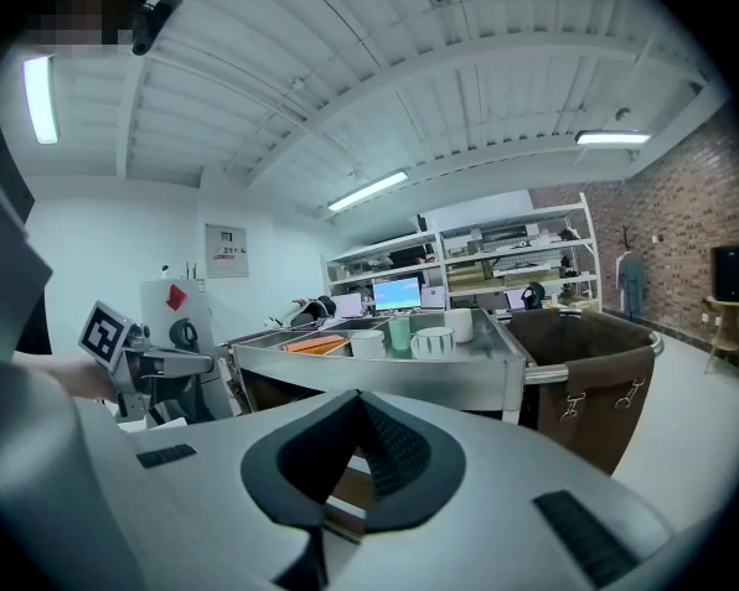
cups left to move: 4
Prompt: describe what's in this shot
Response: A gripper's view of a workshop-like room with a metal cart holding several cups and an orange item, a brown fabric bin beside it, and shelves and monitors behind.

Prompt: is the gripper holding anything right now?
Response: No, it's empty

Prompt: For the log: distance between the green cup at (401, 331) and point (304, 378)? Roughly is fine. Don't use digits.
Response: three hundred five millimetres

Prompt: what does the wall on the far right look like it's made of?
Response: Brick

Prompt: Between the mug at (434, 341) and point (261, 240), what's the distance? Roughly is fine. Don't use digits.
Response: two thousand four hundred eight millimetres

Prompt: depth of the mug at (434, 341)
Roughly is fine. Don't use digits.
Response: three hundred twenty-six millimetres

Prompt: What's the distance from my viewpoint to the green cup at (401, 331)? Roughly is fine. Don't use digits.
Response: five hundred forty-eight millimetres

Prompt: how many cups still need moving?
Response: 4 cups

